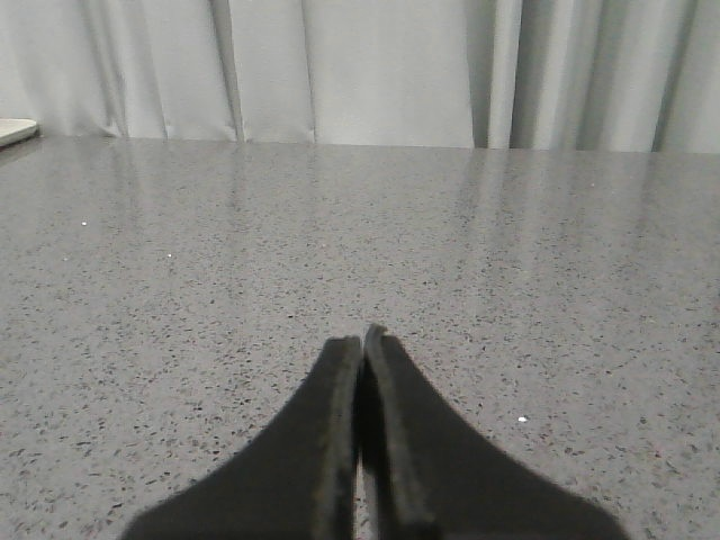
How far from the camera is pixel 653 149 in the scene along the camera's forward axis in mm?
702

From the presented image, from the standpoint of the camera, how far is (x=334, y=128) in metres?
0.681

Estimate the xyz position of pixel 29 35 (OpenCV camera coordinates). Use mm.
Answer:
(-383, -242, 642)

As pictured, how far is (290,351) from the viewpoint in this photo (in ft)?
0.895

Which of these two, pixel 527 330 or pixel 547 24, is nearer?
pixel 527 330

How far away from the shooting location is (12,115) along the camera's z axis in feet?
2.255

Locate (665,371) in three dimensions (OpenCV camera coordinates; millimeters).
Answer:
(145, 60, 265)

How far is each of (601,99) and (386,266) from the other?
1.547 ft

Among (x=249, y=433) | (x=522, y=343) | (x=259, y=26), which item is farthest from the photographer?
(x=259, y=26)

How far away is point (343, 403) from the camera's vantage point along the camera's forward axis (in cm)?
9.0

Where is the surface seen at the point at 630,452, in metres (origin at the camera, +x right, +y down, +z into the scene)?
(0.105, 0.081, 0.216)

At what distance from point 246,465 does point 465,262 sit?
315mm

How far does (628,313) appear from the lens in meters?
0.314

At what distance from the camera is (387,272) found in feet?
1.168

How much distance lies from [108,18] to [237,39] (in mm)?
152

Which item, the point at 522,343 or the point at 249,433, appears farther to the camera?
the point at 522,343

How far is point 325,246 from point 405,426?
314 millimetres

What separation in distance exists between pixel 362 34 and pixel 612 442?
1.756 feet

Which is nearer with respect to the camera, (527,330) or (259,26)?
(527,330)

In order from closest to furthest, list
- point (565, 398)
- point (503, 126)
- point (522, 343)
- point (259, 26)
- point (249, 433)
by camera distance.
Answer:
point (249, 433) → point (565, 398) → point (522, 343) → point (259, 26) → point (503, 126)

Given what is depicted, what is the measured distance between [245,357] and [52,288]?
143 millimetres

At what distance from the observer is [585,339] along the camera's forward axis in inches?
11.37

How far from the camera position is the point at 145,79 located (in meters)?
0.656
